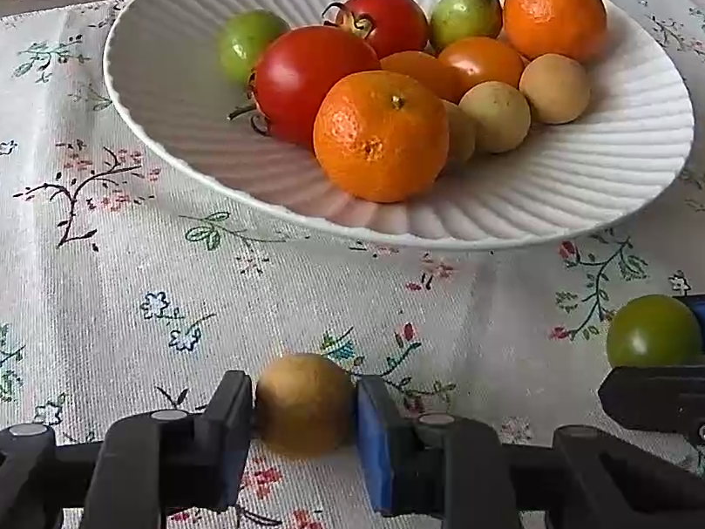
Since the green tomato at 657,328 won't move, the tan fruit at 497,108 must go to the right in the image to meet it.
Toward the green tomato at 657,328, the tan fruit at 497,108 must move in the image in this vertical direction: down.
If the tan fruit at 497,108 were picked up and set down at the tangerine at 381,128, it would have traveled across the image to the left.
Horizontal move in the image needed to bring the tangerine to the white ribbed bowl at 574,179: right.
